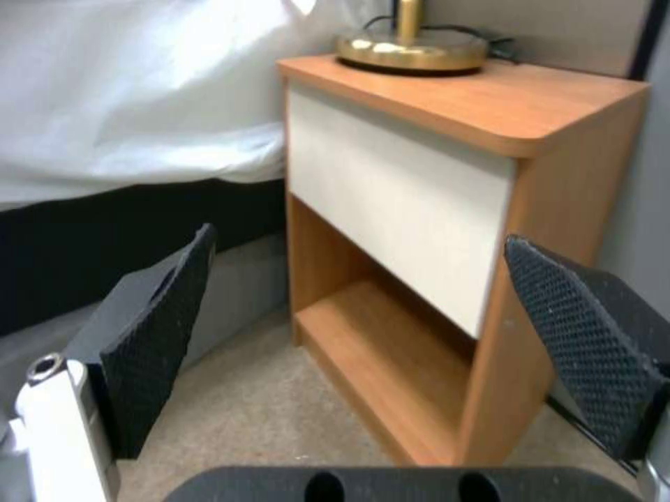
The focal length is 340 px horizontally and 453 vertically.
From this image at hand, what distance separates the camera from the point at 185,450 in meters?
0.538

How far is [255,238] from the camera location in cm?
64.8

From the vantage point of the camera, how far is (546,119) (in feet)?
0.928

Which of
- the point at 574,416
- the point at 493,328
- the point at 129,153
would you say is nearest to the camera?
the point at 493,328

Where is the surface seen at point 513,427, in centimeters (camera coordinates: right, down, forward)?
(25.2, 18.9, 47.7)

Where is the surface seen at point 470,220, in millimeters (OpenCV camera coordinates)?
(118, -20, 298)

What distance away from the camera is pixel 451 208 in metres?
0.312

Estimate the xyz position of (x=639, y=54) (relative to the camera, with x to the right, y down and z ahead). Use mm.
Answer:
(378, -183, 417)

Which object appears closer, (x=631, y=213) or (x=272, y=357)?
(x=631, y=213)

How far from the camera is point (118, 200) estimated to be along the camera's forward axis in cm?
47.1

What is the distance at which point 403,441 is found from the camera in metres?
0.468

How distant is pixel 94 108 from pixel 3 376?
0.295m

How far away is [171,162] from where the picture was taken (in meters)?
0.467

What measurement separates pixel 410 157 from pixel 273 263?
0.431 metres

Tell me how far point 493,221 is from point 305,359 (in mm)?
474

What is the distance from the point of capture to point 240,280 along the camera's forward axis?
0.665 m

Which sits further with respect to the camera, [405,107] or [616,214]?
[616,214]

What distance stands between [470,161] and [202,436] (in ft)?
1.701

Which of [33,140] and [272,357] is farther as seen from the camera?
[272,357]

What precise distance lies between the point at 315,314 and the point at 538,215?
45.5 centimetres

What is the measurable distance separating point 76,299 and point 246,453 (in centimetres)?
30.2

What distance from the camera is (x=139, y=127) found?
0.439 metres

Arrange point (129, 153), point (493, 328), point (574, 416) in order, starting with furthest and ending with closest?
point (574, 416) > point (129, 153) > point (493, 328)
